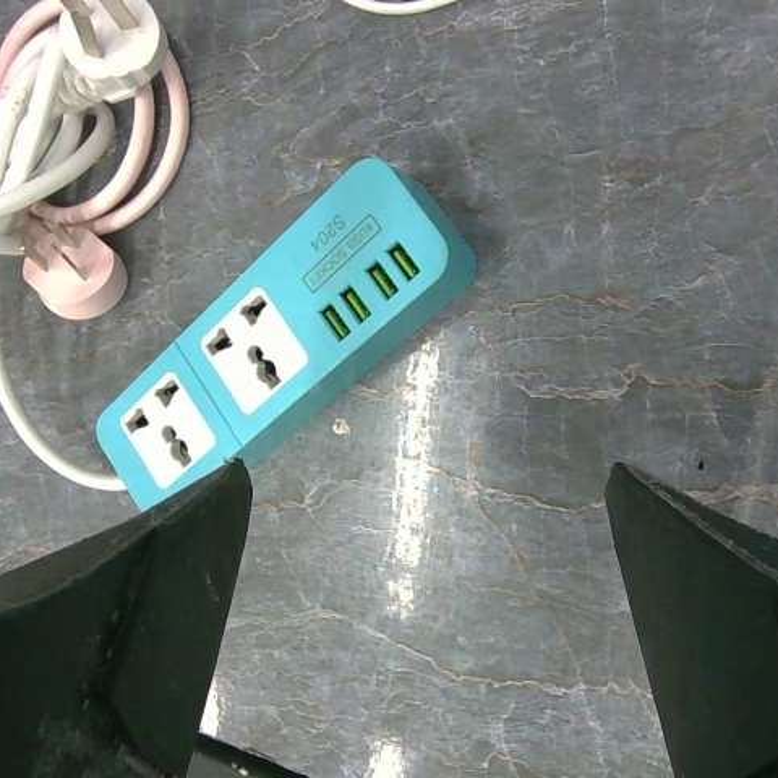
Question: After rotating the photo 90 degrees counterclockwise, is the pink plug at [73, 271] higher or lower than the teal plastic power strip?
Answer: lower

Question: Starting your eye at the teal plastic power strip in the image and moving it to the pink plug, does your gaze move left or right?
Answer: left

